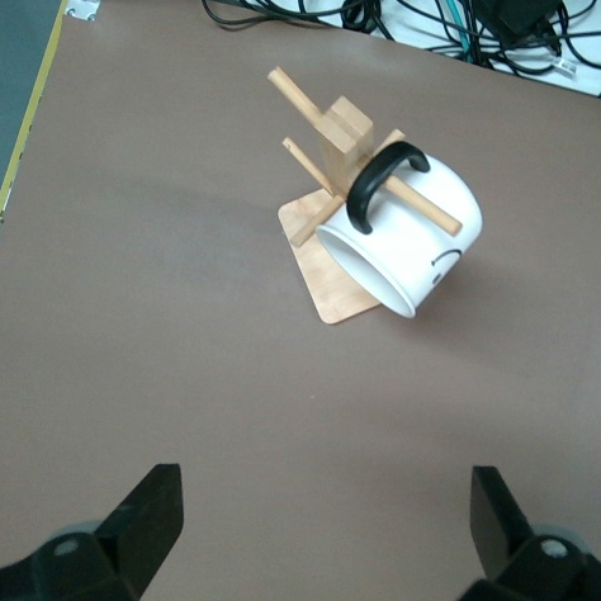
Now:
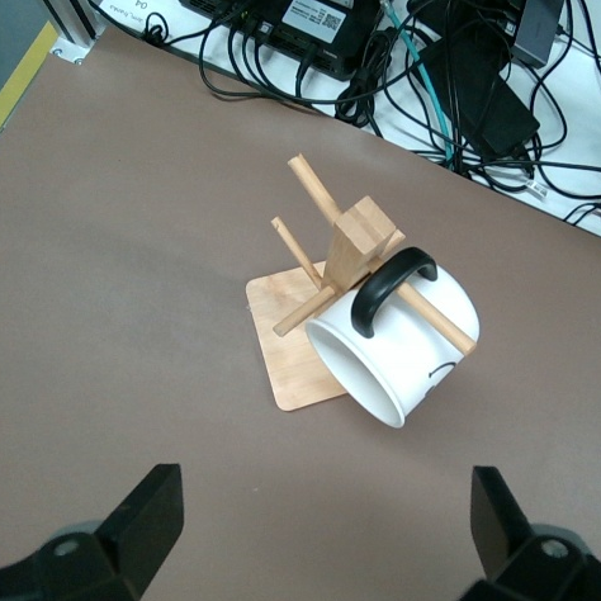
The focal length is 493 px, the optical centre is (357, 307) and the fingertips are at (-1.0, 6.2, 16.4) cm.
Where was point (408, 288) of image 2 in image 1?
[397, 181]
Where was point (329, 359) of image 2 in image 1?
[344, 263]
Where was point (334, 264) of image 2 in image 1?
[331, 171]
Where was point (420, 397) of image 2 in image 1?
[428, 287]
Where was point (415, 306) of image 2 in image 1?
[404, 198]
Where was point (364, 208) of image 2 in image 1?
[341, 108]
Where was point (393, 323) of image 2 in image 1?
[390, 217]
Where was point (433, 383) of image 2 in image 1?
[439, 271]
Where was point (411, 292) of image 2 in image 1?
[400, 184]
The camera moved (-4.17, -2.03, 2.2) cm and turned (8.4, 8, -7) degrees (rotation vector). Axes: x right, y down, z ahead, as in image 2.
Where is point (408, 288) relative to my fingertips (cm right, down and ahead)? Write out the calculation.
Match in image 1: (397, 181)
Lens distortion: small
With the camera's turn undone = (397, 181) rotated by (-8.4, -8, 7) degrees = (338, 257)
Parallax in x = 338 - 408 = -70 px
Pixels from centre = 338 - 357 = -19 px
Depth = (focal length * move right - pixels from centre * move ahead) / parallax = (493 * (-4.17) - (-19) * 2.2) / (-70) = (-2055.81 - (-41.8)) / (-70) = -2014.01 / (-70) = 28.8 cm
Right of the camera = (x - centre x) * depth / focal length = (408 - 357) * 28.8 / 493 = 3.0 cm
Down from the camera = (y - centre y) * depth / focal length = (288 - 307) * 28.8 / 493 = -1.1 cm
Offset = (right, down, depth) - fingertips = (3.0, -1.1, 28.8) - (-1.0, 6.2, 16.4) = (4.0, -7.3, 12.4) cm
Between the fingers? no
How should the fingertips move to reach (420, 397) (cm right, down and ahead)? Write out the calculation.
Match in image 1: (428, 287)
Lens distortion: small
With the camera's turn undone = (428, 287) rotated by (-8.4, -8, 7) degrees = (356, 364)
Parallax in x = 356 - 420 = -64 px
Pixels from centre = 356 - 357 = -1 px
Depth = (focal length * move right - pixels from centre * move ahead) / parallax = (493 * (-4.17) - (-1) * 2.2) / (-64) = (-2055.81 - (-2.2)) / (-64) = -2053.61 / (-64) = 32.1 cm
Right of the camera = (x - centre x) * depth / focal length = (420 - 357) * 32.1 / 493 = 4.1 cm
Down from the camera = (y - centre y) * depth / focal length = (397 - 307) * 32.1 / 493 = 5.9 cm
Offset = (right, down, depth) - fingertips = (4.1, 5.9, 32.1) - (-1.0, 6.2, 16.4) = (5.1, -0.3, 15.7) cm
Between the fingers? no
